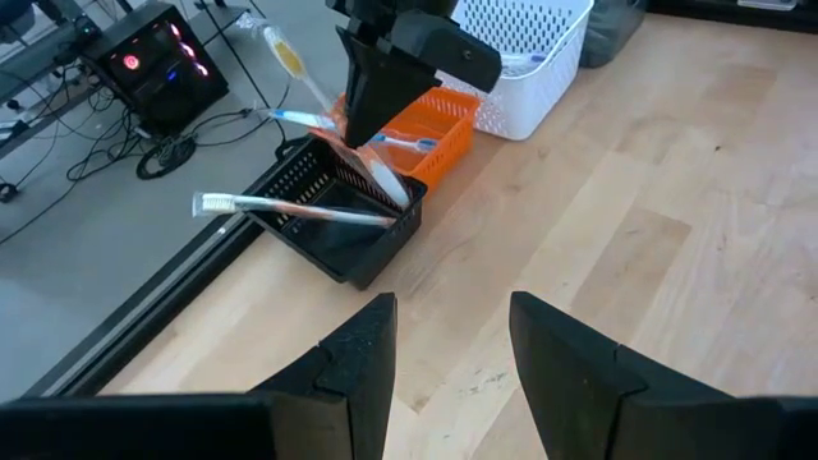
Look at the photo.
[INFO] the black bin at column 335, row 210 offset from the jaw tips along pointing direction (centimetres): 28
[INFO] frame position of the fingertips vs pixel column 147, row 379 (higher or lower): higher
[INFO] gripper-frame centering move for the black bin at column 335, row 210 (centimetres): left: 8 / down: 6
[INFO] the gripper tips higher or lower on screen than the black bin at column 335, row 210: lower
